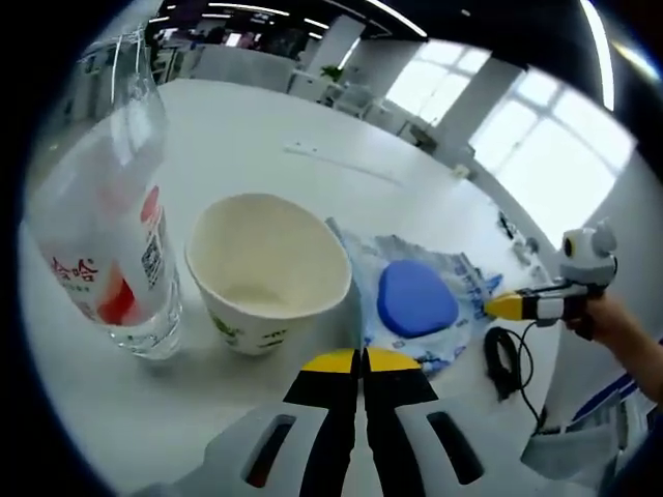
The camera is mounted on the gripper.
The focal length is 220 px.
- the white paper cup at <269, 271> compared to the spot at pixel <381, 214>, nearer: the white paper cup at <269, 271>
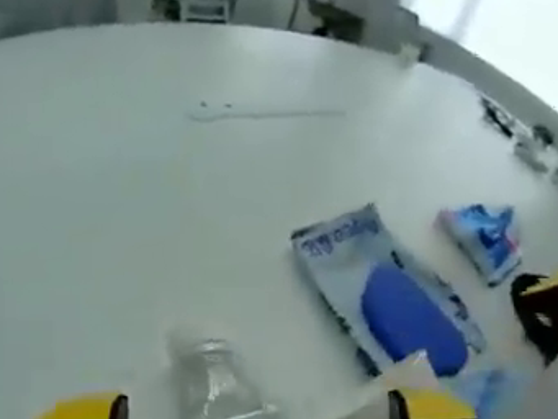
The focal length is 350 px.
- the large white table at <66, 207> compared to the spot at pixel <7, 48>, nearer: the large white table at <66, 207>
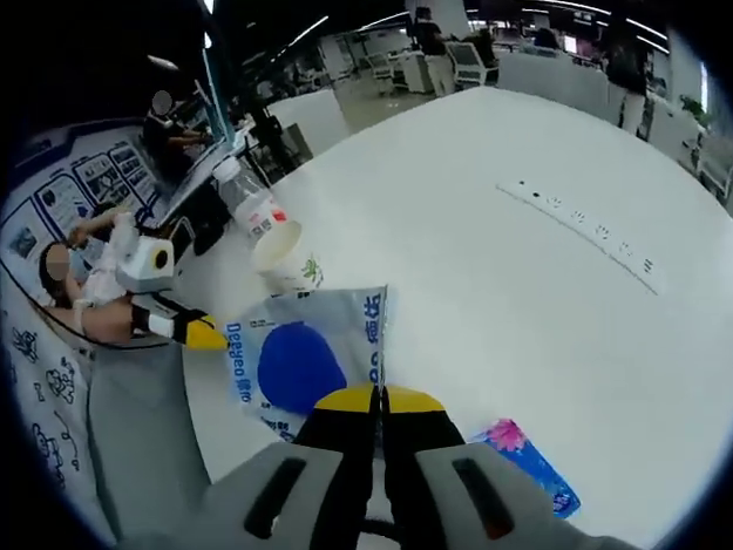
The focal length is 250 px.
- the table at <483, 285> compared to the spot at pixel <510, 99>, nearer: the table at <483, 285>
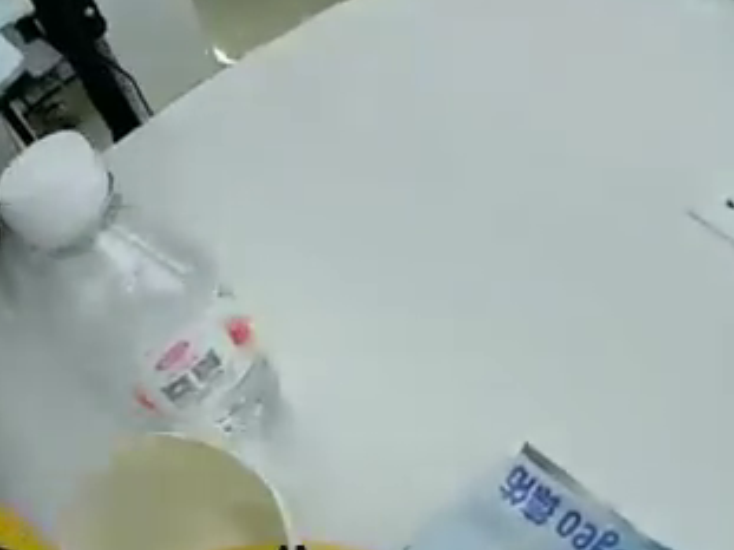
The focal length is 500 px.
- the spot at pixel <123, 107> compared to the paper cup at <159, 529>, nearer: the paper cup at <159, 529>
